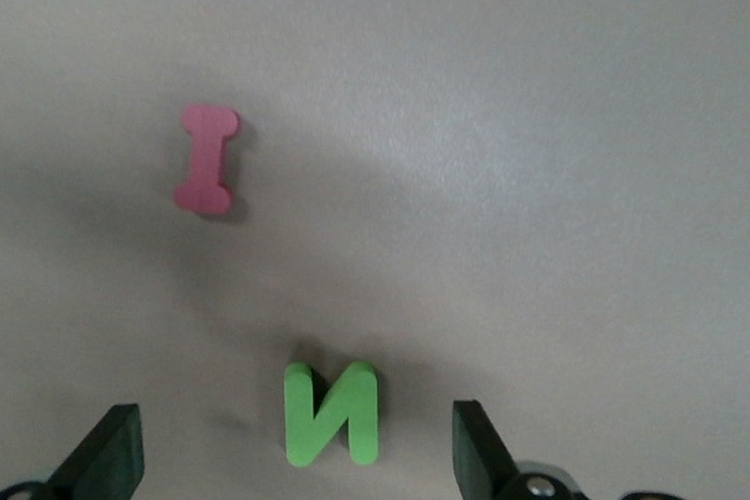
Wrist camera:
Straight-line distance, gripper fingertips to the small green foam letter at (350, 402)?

16 mm

